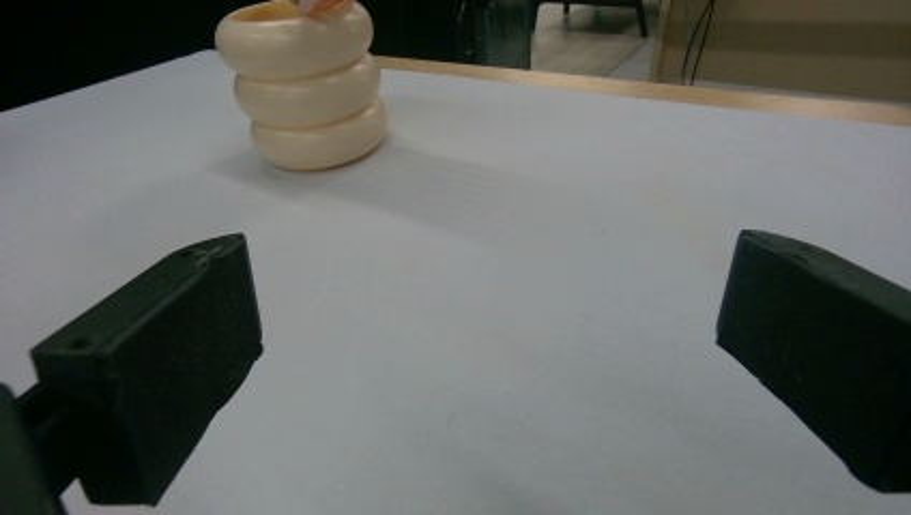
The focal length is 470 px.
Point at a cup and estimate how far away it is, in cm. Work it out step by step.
Pixel: (312, 89)
Edges: (236, 94), (378, 72)
Size in the image = √((378 - 236)² + (94 - 72)²) = 144 px
Real size ≈ 9.7 cm
Distance from the camera = focal length · real size / size in the image = 470 · 9.7 / 144 = 31.7 cm
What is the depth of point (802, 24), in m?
1.170
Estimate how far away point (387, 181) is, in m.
0.318
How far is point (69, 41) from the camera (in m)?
1.017
